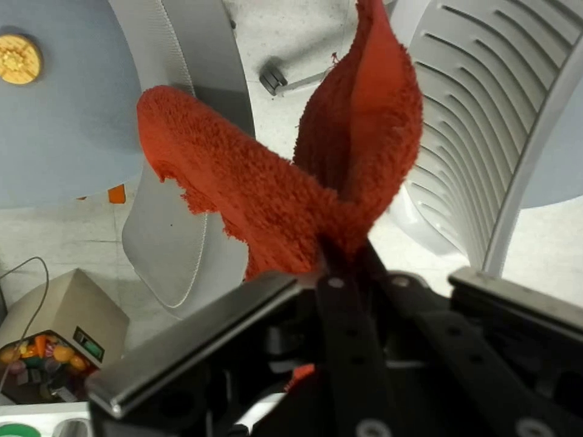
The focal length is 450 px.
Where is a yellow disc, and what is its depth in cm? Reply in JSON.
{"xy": [14, 53], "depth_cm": 66.6}
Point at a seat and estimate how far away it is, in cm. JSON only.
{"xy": [519, 59], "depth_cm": 40.3}
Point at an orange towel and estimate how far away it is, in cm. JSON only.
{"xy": [284, 202], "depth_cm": 16.4}
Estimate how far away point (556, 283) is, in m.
1.663
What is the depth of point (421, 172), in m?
0.658
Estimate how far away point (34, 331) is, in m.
1.216
